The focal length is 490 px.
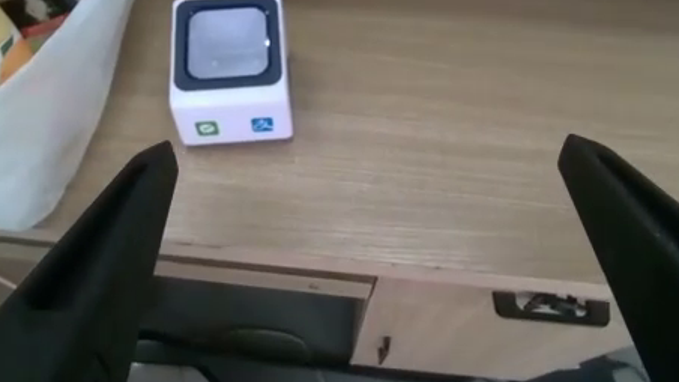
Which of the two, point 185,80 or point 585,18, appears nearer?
point 185,80

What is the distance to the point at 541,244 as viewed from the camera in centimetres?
37.5

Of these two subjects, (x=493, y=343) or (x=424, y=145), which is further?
(x=493, y=343)

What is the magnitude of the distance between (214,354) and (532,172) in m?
0.714

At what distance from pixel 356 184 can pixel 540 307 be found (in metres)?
0.183

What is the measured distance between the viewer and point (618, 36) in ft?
1.557

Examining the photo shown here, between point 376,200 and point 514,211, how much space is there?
108 mm

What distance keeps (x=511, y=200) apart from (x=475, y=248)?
5.2 centimetres

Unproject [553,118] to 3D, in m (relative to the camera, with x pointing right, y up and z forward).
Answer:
(0.184, 0.063, 0.426)

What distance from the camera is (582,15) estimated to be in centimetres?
48.6

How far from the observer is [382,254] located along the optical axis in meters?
0.356

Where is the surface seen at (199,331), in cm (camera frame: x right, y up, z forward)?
(-26.3, -26.3, 91.8)

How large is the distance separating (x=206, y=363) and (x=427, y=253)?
69.5 cm

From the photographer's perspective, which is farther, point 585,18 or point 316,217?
point 585,18

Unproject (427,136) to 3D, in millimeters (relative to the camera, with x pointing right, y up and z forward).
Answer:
(72, 45, 406)

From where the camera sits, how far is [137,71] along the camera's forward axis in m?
0.416

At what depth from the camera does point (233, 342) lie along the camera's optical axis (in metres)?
0.913

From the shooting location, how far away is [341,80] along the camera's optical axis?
1.393ft

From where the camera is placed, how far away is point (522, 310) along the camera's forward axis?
0.418 m

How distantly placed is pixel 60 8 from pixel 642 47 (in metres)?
0.514

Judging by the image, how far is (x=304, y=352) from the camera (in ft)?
2.985
